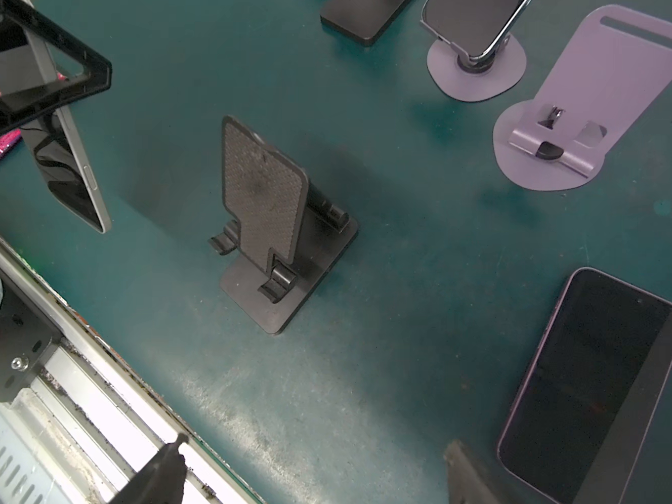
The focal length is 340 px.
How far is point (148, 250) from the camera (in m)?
0.323
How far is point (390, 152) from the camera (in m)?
0.309
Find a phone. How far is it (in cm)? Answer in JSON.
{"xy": [583, 408], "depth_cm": 22.7}
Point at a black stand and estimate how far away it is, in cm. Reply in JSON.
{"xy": [364, 7], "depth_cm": 35.1}
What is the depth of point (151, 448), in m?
0.272
